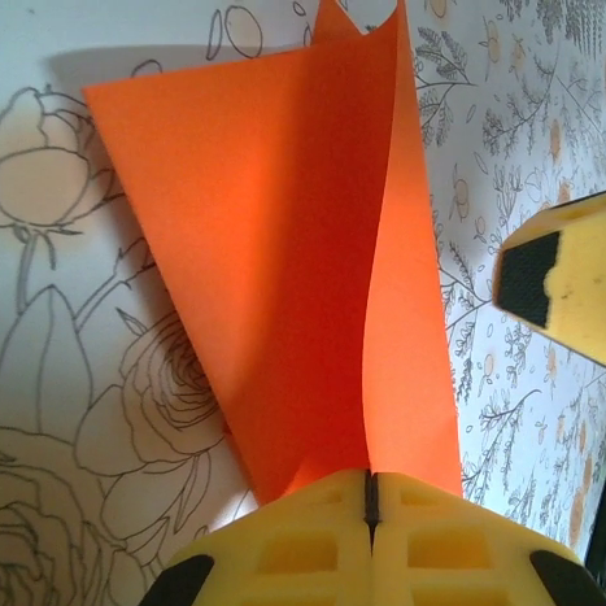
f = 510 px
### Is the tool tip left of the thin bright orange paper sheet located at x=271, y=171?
No

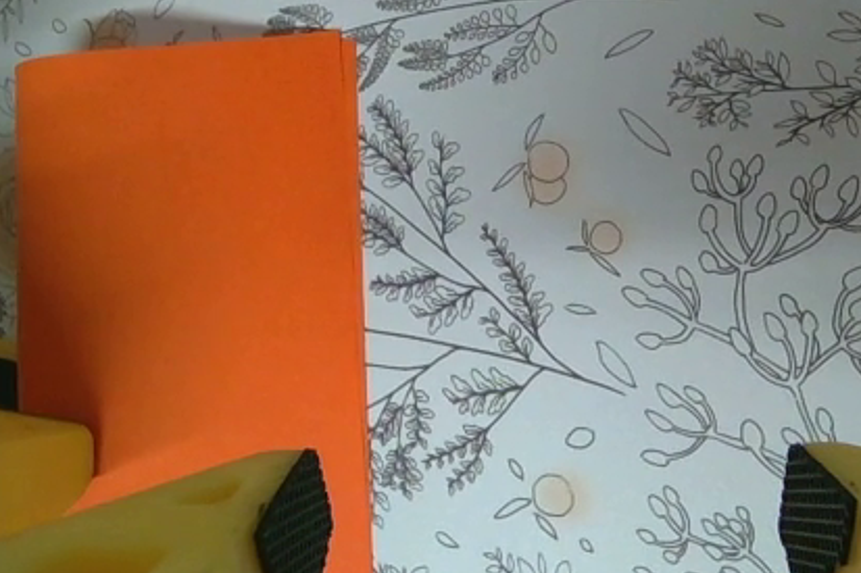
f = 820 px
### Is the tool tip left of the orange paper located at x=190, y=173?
No

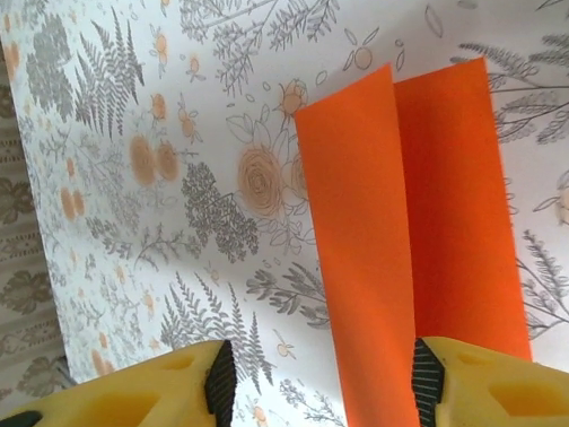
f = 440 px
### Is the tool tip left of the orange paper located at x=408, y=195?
Yes

